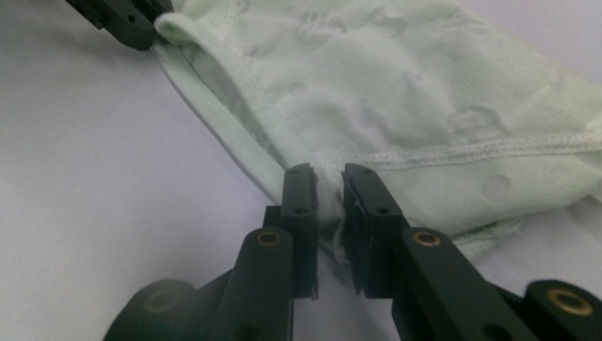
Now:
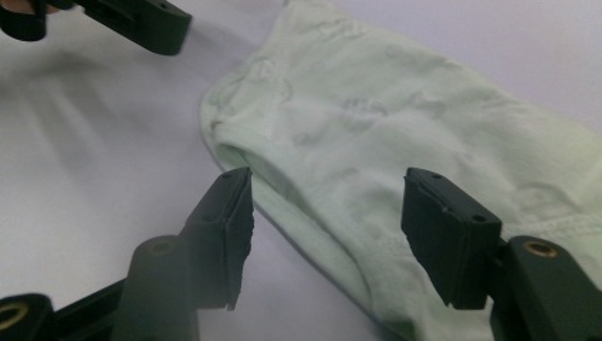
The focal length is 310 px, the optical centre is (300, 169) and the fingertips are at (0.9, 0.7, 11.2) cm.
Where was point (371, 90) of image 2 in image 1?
[332, 3]
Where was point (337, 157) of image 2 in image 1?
[286, 70]
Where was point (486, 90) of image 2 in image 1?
[449, 7]
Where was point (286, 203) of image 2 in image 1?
[229, 114]
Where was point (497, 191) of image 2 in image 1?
[437, 112]
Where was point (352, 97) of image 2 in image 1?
[311, 10]
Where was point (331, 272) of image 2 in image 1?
[264, 183]
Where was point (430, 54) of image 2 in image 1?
out of view
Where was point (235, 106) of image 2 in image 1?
[189, 12]
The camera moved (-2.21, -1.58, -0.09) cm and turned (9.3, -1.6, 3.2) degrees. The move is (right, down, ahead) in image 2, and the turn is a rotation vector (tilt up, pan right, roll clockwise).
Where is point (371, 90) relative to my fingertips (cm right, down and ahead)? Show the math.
Match in image 1: (332, 3)
Lens distortion: small
Without the rotation = (332, 3) rotated by (-9.3, 1.6, -3.2) degrees = (331, 61)
Shift in x = 331 - 371 = -40 px
Pixels from centre = 331 - 300 = 31 px
Depth = (focal length * move right - pixels from centre * move ahead) / shift = (310 * (-2.21) - 31 * (-0.09)) / (-40) = (-685.1 - (-2.79)) / (-40) = -682.31 / (-40) = 17.1 cm
Right of the camera = (x - centre x) * depth / focal length = (371 - 300) * 17.1 / 310 = 3.9 cm
Down from the camera = (y - centre y) * depth / focal length = (90 - 169) * 17.1 / 310 = -4.4 cm
From the fingertips = (right, down, depth) - fingertips = (3.9, -4.4, 17.1) - (0.9, 0.7, 11.2) = (3.0, -5.1, 5.9) cm
Is that point where the fingertips would close? no
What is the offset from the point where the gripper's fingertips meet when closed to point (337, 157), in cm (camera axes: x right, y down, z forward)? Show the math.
Match in image 1: (286, 70)
Lens distortion: small
Without the rotation = (286, 70) rotated by (-9.3, 1.6, -3.2) degrees = (291, 124)
Shift in x = 291 - 337 = -46 px
Pixels from centre = 291 - 300 = -9 px
Depth = (focal length * move right - pixels from centre * move ahead) / shift = (310 * (-2.21) - (-9) * (-0.09)) / (-46) = (-685.1 - 0.81) / (-46) = -685.91 / (-46) = 14.9 cm
Right of the camera = (x - centre x) * depth / focal length = (337 - 300) * 14.9 / 310 = 1.8 cm
Down from the camera = (y - centre y) * depth / focal length = (157 - 169) * 14.9 / 310 = -0.6 cm
From the fingertips = (right, down, depth) - fingertips = (1.8, -0.6, 14.9) - (0.9, 0.7, 11.2) = (0.9, -1.3, 3.7) cm
Is that point where the fingertips would close? no
